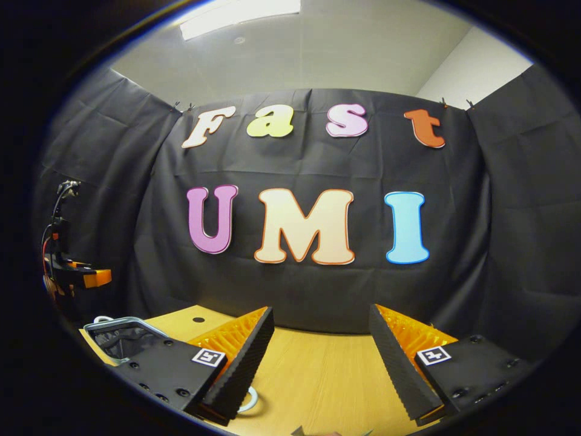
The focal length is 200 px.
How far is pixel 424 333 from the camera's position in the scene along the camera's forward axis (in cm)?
7.8

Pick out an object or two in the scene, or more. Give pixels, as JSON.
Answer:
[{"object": "suitcase", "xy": [117, 336]}, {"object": "yellow wooden table", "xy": [311, 375]}]

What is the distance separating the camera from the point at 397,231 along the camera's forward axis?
25.91 inches

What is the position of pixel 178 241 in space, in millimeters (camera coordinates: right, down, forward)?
(-555, 125, 837)

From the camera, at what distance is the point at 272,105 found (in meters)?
0.91

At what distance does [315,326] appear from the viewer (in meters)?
0.67

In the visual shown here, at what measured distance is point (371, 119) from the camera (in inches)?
30.37

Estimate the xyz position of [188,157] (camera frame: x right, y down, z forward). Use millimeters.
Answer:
(-578, -377, 924)

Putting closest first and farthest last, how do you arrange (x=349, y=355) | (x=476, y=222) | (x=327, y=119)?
(x=349, y=355) < (x=476, y=222) < (x=327, y=119)

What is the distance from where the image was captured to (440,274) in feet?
1.88

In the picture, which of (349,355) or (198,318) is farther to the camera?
(198,318)

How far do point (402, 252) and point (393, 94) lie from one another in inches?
38.54

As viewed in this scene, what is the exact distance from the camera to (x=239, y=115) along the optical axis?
93.4cm

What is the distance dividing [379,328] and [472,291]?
907 millimetres

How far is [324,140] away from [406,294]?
82.6cm

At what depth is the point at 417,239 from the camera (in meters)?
0.63

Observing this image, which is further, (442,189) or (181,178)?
(181,178)

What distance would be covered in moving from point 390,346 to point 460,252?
0.81 meters
